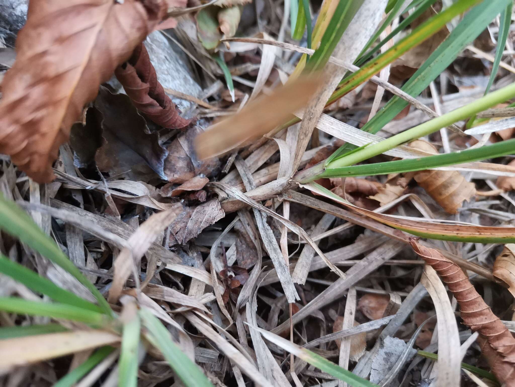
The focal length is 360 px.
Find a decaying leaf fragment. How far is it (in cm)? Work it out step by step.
Position in the image: (147, 90)
Endpoints: (128, 60), (173, 128)
Size in pixels = √((173 - 128)² + (128 - 60)²) = 82 px
Real size ≈ 2.9 cm
Distance from the camera = focal length × real size / size in pixels = 360 × 2.9 / 82 = 12.7 cm
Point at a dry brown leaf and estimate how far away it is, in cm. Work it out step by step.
Position in the image: (257, 117)
Endpoints: (197, 153), (319, 79)
Size in pixels = √((319 - 197)² + (153 - 79)²) = 143 px
Real size ≈ 4.2 cm
Distance from the camera = focal length × real size / size in pixels = 360 × 4.2 / 143 = 10.6 cm
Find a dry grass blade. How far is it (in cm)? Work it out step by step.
Position in the image: (345, 282)
Endpoints: (273, 332), (399, 242)
Size in pixels = √((399 - 273)² + (332 - 242)²) = 155 px
Real size ≈ 6.8 cm
Distance from the camera = focal length × real size / size in pixels = 360 × 6.8 / 155 = 15.8 cm
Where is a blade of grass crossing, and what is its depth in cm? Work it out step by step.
Position in the image: (463, 366)
Endpoints: (416, 351), (496, 378)
Size in pixels = √((496 - 416)² + (378 - 351)²) = 84 px
Real size ≈ 3.2 cm
Distance from the camera = focal length × real size / size in pixels = 360 × 3.2 / 84 = 13.7 cm
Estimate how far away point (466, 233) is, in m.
0.14
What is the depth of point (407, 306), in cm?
15.4
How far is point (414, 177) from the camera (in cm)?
16.8
